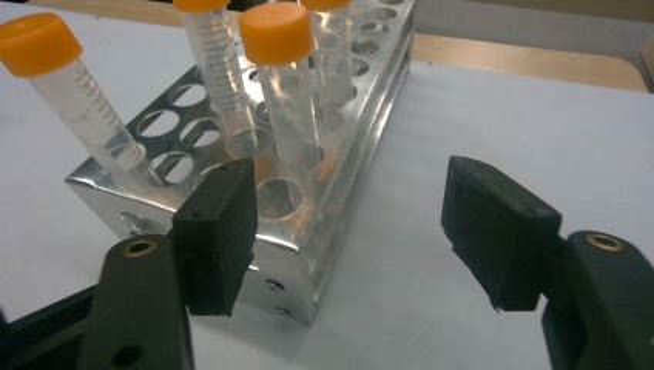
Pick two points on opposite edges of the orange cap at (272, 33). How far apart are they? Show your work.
Actual span ≈ 1.9 cm
Endpoints: (242, 38), (310, 29)
Span in the image = √((310 − 242)² + (38 − 29)²) = 69 px
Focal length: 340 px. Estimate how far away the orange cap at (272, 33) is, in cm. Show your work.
Depth = focal length × actual span / span in the image = 340 × 1.9 / 69 = 9.4 cm
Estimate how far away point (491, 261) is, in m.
0.080
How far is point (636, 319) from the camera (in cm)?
4.9
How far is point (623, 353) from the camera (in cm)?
4.6
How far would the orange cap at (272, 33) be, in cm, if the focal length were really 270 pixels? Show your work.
Depth = focal length × actual span / span in the image = 270 × 1.9 / 69 = 7.4 cm
